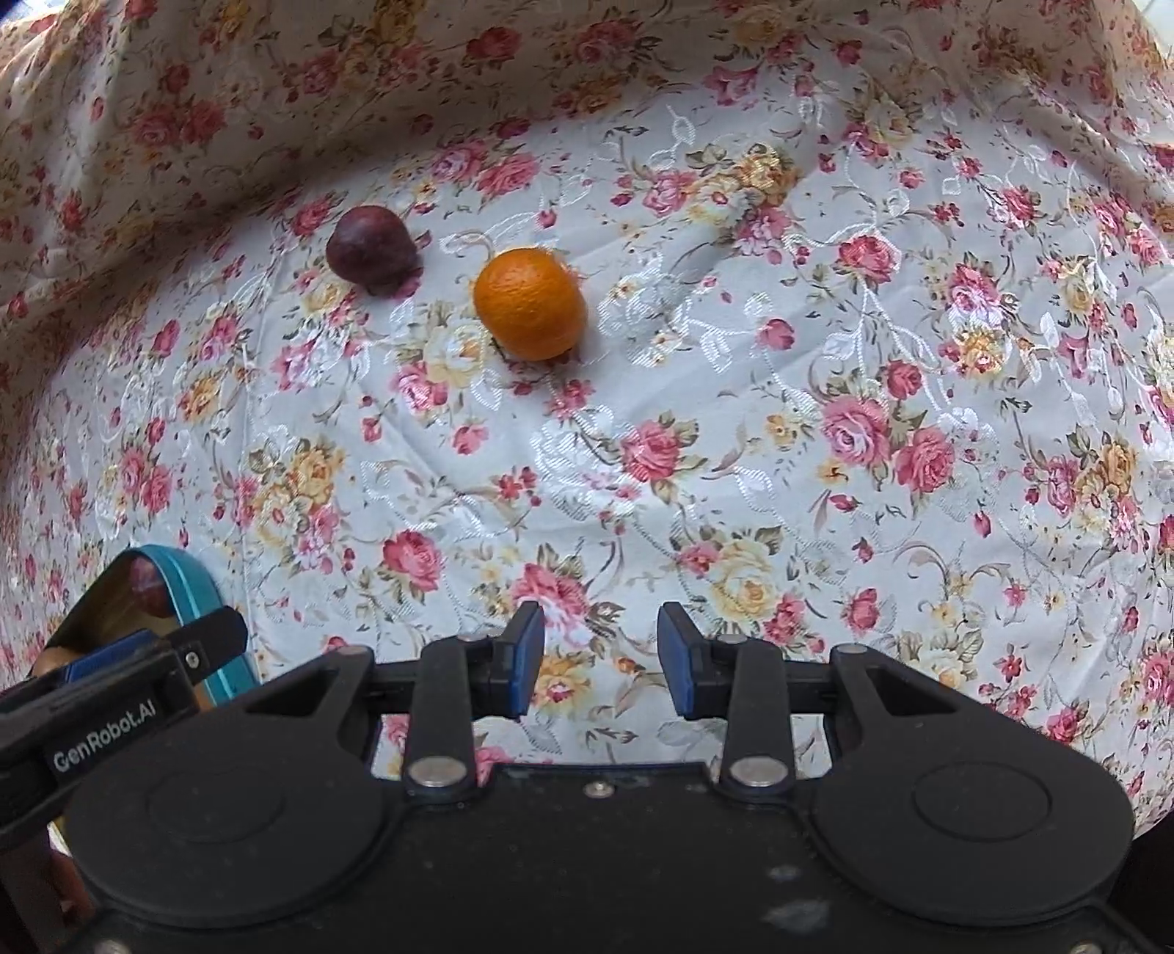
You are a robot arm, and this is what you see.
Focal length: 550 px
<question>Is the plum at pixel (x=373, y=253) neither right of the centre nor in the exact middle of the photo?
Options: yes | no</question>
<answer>yes</answer>
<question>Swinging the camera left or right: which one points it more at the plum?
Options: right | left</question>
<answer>left</answer>
